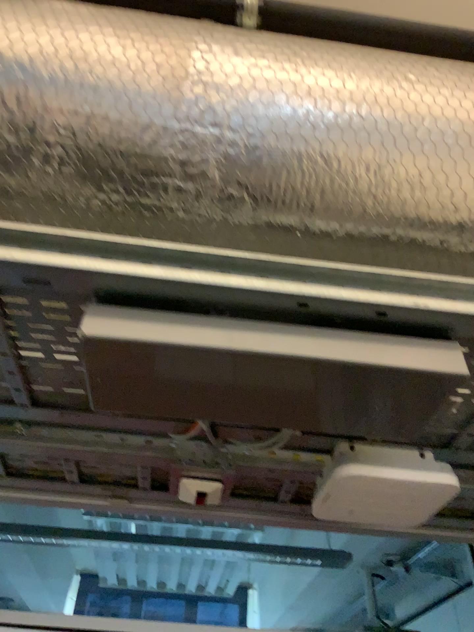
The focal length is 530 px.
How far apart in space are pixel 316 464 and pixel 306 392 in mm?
367

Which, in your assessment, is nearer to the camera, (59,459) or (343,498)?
(343,498)

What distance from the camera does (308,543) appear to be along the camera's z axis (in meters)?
2.66

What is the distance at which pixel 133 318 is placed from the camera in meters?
0.64

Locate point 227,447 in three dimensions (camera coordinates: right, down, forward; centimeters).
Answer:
(-2, 25, 97)

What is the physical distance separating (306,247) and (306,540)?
2293mm

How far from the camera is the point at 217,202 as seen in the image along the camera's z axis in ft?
2.53

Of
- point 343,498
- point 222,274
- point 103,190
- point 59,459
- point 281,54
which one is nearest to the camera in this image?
point 222,274

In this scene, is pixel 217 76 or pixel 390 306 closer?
pixel 390 306

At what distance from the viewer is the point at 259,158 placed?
75cm

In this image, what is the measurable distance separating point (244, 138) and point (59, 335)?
38 centimetres

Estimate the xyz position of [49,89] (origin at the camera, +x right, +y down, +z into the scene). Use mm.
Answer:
(-262, -311, 742)

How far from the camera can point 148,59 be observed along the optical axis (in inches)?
30.4

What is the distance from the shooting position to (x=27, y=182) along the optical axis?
76 cm

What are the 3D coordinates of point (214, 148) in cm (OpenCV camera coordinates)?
(-3, -23, 75)

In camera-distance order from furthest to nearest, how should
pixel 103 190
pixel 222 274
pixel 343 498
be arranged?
pixel 343 498
pixel 103 190
pixel 222 274

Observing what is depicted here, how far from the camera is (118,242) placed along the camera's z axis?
683 millimetres

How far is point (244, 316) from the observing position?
67 cm

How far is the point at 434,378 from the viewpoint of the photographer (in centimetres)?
68

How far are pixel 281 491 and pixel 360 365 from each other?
22.4 inches

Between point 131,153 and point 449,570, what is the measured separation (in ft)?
12.2

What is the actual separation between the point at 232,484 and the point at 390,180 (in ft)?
2.32

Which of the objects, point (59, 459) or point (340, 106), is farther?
point (59, 459)
